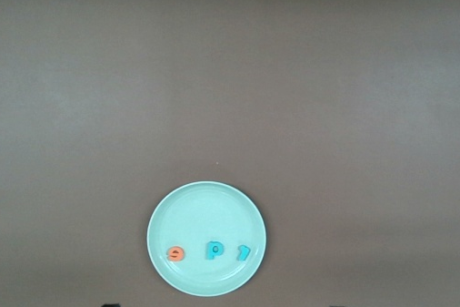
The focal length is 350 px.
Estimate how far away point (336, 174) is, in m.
0.613
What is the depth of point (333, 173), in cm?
61.2
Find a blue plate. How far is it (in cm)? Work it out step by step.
Position in the image: (207, 237)
Opposite edges: (147, 238), (265, 238)
Size in the image = 265 - 147 = 118 px
Real size: about 20.2 cm
Distance = focal length * real size / size in the image = 350 * 20.2 / 118 = 59.9 cm
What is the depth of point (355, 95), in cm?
59.8
